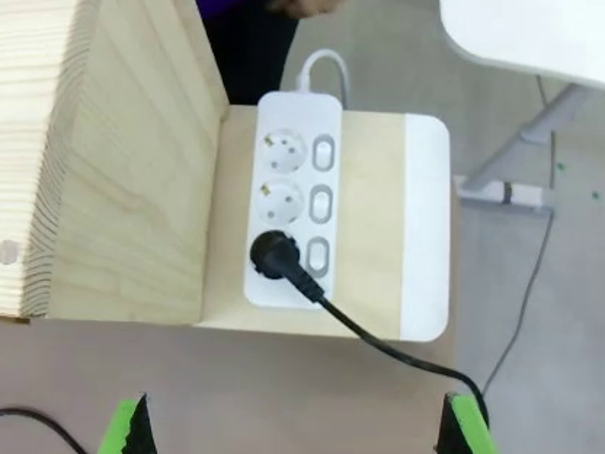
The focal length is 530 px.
> i need the depth for the surface at (567,342)
(Unit: m) A rough figure will do.
1.4 m.
> What's the camera's distance to the surface at (470,138), in m? A rough figure will do.
1.5 m.
> Which object lies further away from the lens, the surface at (565,179) or the surface at (82,280)?
The surface at (565,179).
